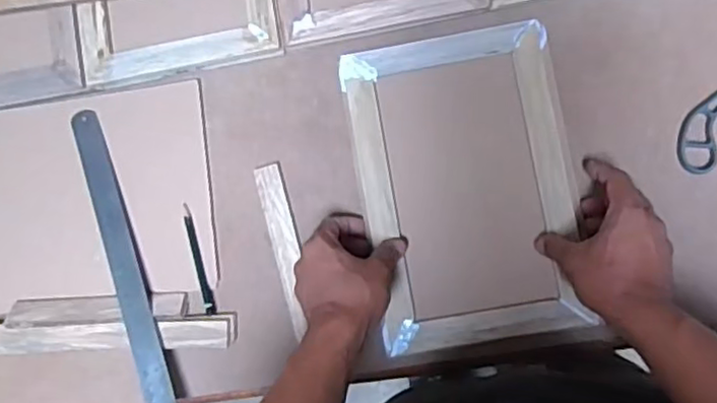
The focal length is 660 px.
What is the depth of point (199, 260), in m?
0.661
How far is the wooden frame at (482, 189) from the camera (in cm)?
64.3
